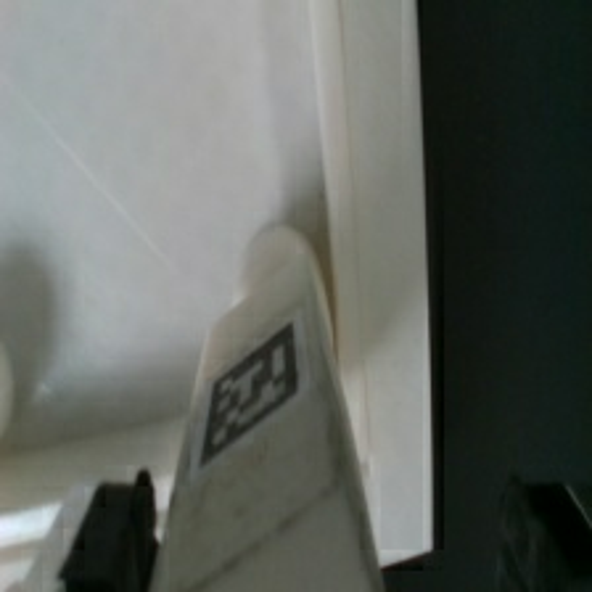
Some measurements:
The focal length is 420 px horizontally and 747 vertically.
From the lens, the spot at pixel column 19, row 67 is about 13.3 cm away.
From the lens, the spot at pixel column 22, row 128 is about 13.7 cm away.
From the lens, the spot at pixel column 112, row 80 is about 13.5 cm away.
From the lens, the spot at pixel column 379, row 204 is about 12.0 cm away.
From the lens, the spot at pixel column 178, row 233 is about 14.4 cm away.
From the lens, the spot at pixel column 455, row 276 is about 15.3 cm away.
